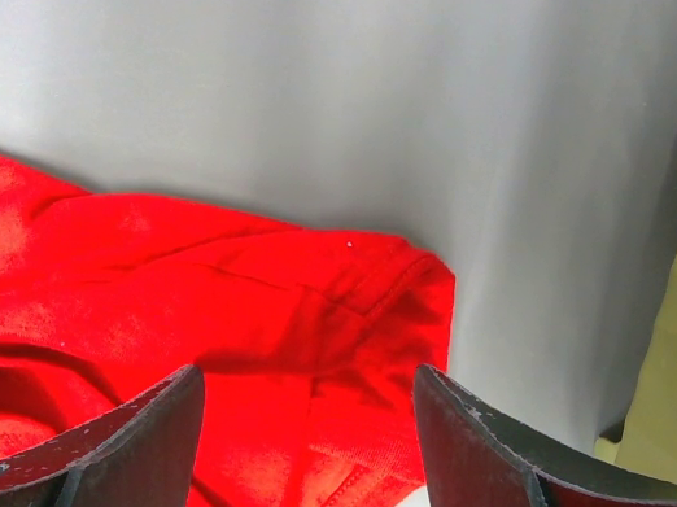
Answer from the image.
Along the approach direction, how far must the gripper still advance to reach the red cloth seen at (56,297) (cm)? 2.5 centimetres ahead.
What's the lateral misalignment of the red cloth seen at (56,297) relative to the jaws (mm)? About 79 millimetres to the left.
